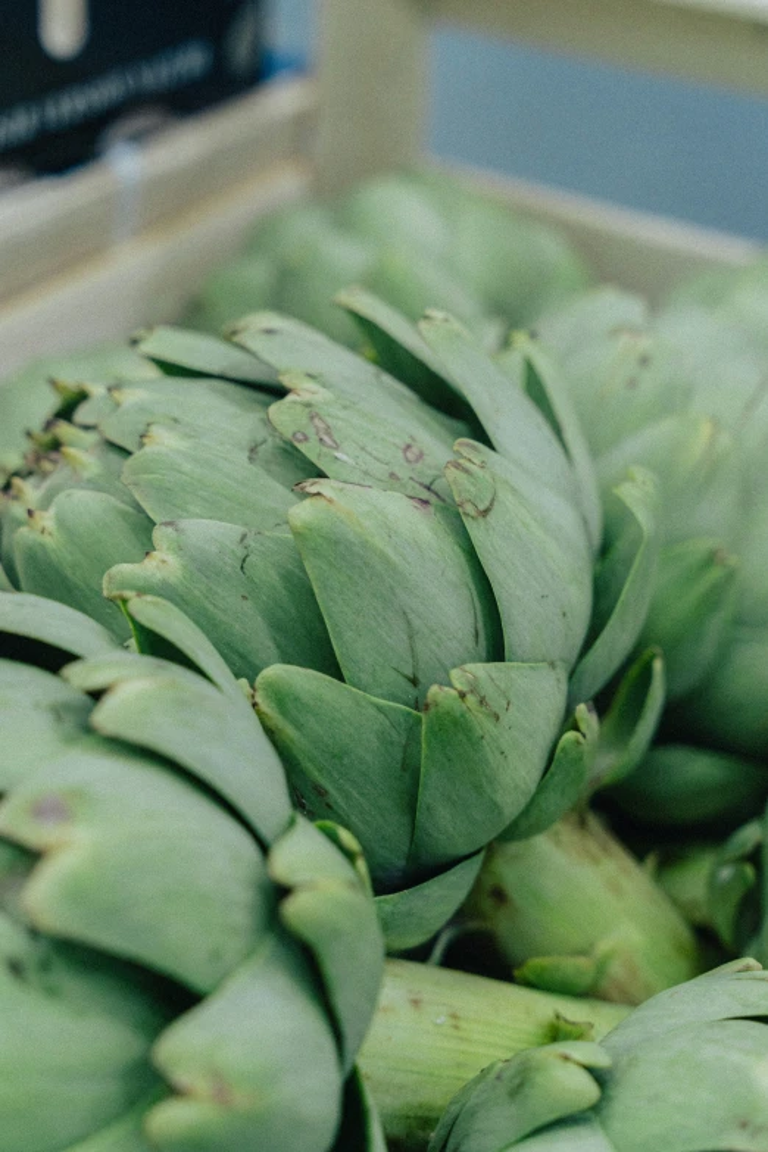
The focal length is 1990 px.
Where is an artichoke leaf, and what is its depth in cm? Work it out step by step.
Position in the image: (331, 926)
Endpoints: (299, 817), (349, 1070)
Size in the image = √((349 − 299)² + (1070 − 817)²) = 258 px
Actual size ≈ 4.0 cm
Depth = focal length × actual size ÷ size in the image = 1990 × 4.0 ÷ 258 = 30.9 cm
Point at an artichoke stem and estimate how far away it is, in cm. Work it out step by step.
Position in the image: (581, 914)
Endpoints: (484, 864), (696, 973)
Size in the image = √((696 − 484)² + (973 − 864)²) = 238 px
Actual size ≈ 4.8 cm
Depth = focal length × actual size ÷ size in the image = 1990 × 4.8 ÷ 238 = 40.1 cm
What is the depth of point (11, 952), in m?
0.302
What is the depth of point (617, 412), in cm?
42.7
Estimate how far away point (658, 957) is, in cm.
39.9
